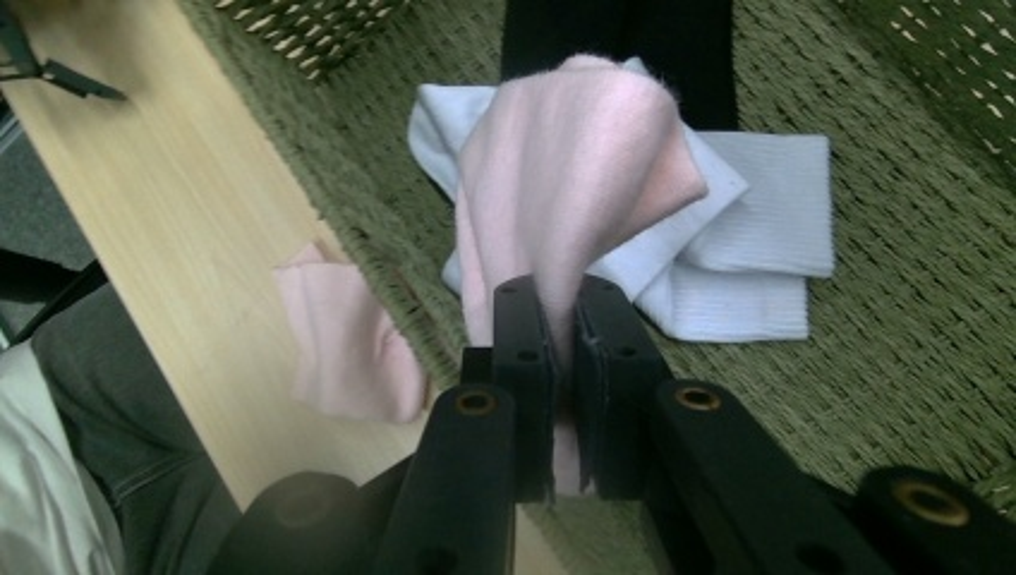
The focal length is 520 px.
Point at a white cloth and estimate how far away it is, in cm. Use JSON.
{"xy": [58, 523], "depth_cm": 37.2}
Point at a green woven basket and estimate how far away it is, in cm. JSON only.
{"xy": [890, 391], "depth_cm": 24.3}
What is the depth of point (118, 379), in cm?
41.8
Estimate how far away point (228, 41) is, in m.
0.210
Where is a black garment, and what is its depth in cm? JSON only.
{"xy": [672, 32], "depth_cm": 27.0}
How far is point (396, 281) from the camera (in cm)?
19.1
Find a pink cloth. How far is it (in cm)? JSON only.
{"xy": [360, 382], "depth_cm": 27.7}
